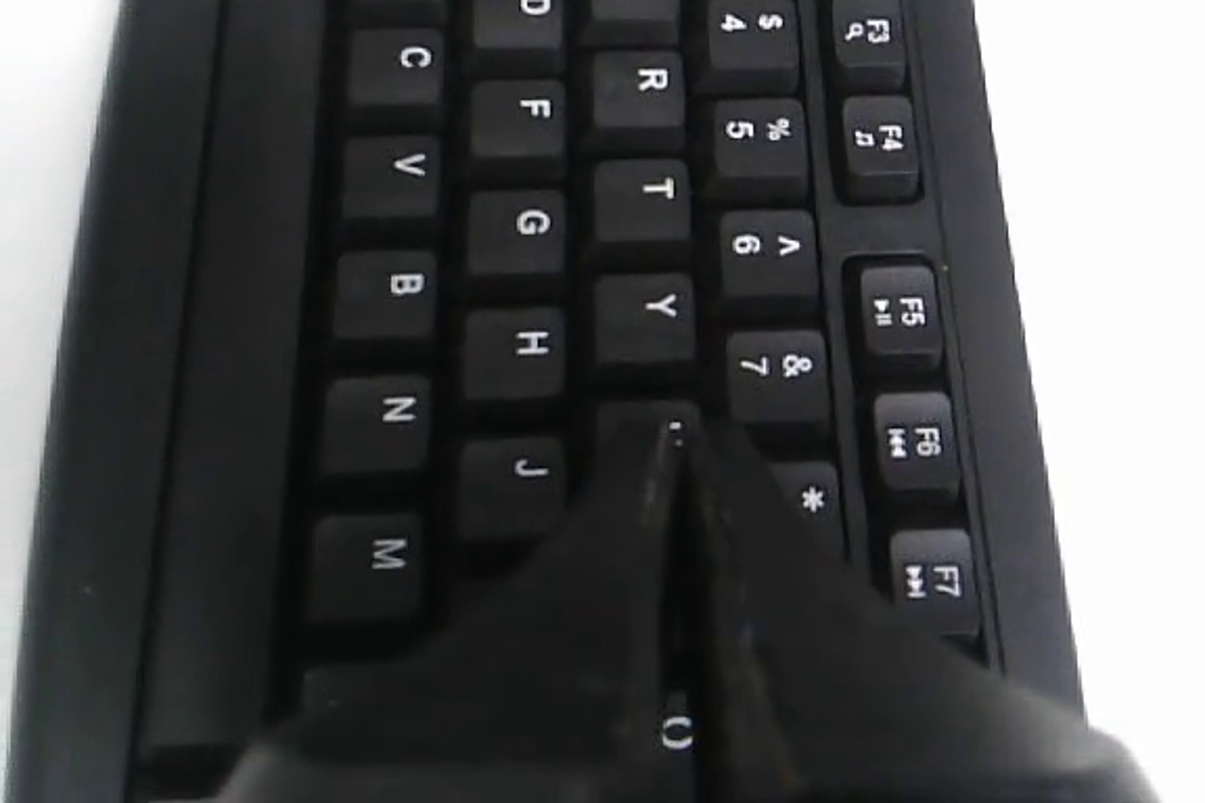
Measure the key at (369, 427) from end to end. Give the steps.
True size ~ 1.5 cm
Edge pixels: (323, 427), (429, 427)
Size in the image = 429 - 323 = 106 px
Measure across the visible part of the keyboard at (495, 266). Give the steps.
True size ~ 14.3 cm
Edge pixels: (69, 311), (1001, 213)
Size in the image = sqrt((1001 - 69)**2 + (311 - 213)**2) = 937 px
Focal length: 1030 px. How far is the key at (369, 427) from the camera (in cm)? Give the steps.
Distance from the camera = focal length * true size / size in the image = 1030 * 1.5 / 106 = 14.6 cm
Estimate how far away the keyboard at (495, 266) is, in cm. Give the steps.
Distance from the camera = focal length * true size / size in the image = 1030 * 14.3 / 937 = 15.7 cm
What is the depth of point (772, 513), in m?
0.09
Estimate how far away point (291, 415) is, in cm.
14.6
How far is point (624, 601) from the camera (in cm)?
7.6
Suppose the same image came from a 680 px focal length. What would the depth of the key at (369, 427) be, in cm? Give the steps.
Distance from the camera = focal length * true size / size in the image = 680 * 1.5 / 106 = 9.6 cm
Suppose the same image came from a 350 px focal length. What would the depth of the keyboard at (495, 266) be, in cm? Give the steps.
Distance from the camera = focal length * true size / size in the image = 350 * 14.3 / 937 = 5.3 cm
